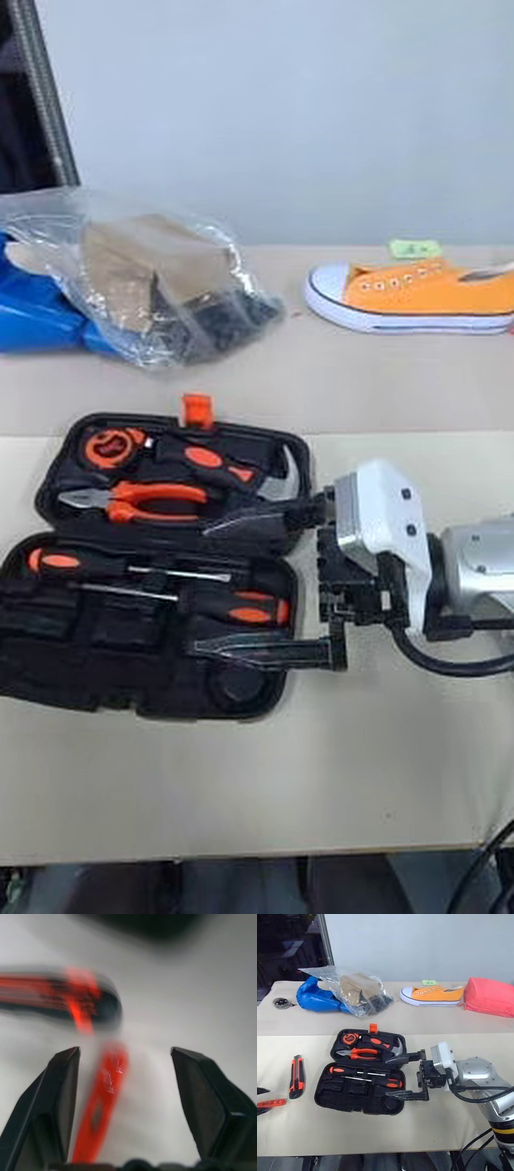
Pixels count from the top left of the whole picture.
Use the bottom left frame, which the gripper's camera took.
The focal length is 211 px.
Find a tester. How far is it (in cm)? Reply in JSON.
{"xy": [109, 1083], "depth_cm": 13.2}
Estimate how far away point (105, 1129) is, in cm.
12.5
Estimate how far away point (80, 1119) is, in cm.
12.7
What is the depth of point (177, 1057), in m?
0.10
